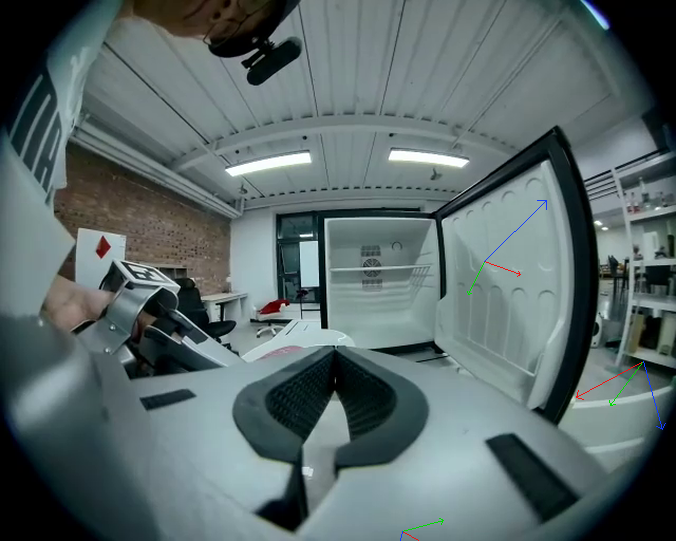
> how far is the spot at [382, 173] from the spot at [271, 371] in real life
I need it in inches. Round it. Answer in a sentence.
The vector from the spot at [271, 371] to the spot at [382, 173] has a length of 133 in.
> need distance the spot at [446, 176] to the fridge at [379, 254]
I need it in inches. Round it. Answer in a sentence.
The real-world distance between the spot at [446, 176] and the fridge at [379, 254] is approximately 127 in.
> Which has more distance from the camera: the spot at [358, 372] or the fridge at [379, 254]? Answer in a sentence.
Of the fridge at [379, 254] and the spot at [358, 372], the more distant from the viewpoint is the fridge at [379, 254].
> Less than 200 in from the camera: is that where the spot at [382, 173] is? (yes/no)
yes
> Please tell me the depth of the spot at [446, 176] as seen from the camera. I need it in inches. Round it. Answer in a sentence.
Looking through the camera, the spot at [446, 176] is about 100 in away.
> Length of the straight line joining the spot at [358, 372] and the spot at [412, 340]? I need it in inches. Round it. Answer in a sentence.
The spot at [358, 372] and the spot at [412, 340] sit about 20 in from each other.
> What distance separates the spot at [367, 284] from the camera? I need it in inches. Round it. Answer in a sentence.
Along the camera's viewing axis, the spot at [367, 284] is 27 in out.
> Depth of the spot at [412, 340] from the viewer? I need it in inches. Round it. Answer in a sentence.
The camera sees the spot at [412, 340] at a depth of 19 in.
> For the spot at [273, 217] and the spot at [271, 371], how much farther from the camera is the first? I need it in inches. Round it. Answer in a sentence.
The difference in camera distance, the spot at [273, 217] minus the spot at [271, 371], is 136 in.
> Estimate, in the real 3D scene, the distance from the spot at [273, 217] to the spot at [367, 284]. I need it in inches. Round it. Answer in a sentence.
Measured point to point, the spot at [273, 217] and the spot at [367, 284] are 138 in apart.
